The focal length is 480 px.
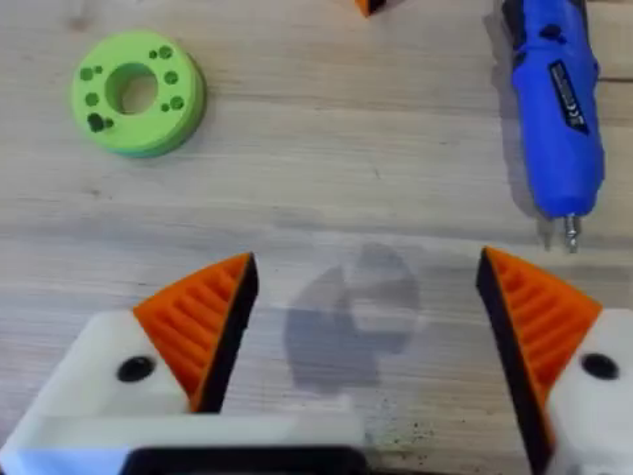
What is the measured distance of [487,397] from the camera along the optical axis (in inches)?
12.56

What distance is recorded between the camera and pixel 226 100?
360mm

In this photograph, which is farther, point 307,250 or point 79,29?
point 79,29

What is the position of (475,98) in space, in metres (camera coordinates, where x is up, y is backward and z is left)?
(0.101, -0.337, -0.115)

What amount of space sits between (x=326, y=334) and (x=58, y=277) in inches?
7.73

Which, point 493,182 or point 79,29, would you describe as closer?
point 493,182

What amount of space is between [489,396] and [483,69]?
23.1cm

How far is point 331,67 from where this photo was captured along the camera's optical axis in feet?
1.16

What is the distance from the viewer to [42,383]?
1.178ft

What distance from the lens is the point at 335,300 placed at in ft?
1.11

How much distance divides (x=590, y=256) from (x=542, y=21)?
16.1 centimetres

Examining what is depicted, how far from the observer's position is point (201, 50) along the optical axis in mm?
366

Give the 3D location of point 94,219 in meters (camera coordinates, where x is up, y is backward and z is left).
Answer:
(0.013, -0.364, 0.159)

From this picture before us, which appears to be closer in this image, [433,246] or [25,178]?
[433,246]

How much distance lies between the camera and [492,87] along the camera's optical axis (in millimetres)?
337

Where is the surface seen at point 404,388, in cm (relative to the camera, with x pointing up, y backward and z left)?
(-10.3, -32.7, -6.0)

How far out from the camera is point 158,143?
344 millimetres

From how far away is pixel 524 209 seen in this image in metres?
0.33

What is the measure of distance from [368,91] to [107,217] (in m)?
0.21

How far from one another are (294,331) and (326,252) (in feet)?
0.19

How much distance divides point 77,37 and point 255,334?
0.854 feet
